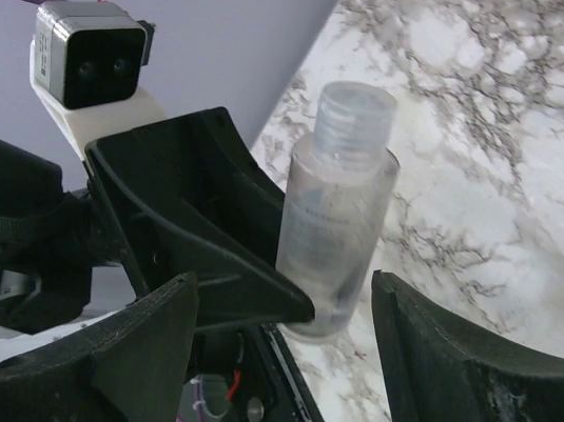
The estimated depth of pixel (269, 225) from the camera is 223 millimeters.
The Euclidean distance from pixel (221, 245) to pixel (380, 410) measures 260 millimeters.
Pixel (84, 283) appears at a camera distance of 298 millimeters.
Measured from the camera, the closer of pixel (199, 393) and pixel (475, 71) is pixel (475, 71).
In this image, pixel (380, 410) is behind pixel (221, 245) by roughly 171 millimeters.
From where the picture was taken, pixel (372, 48) is about 484 millimeters away.
The segment joining pixel (269, 225) and pixel (199, 393) has a length of 448 millimeters.
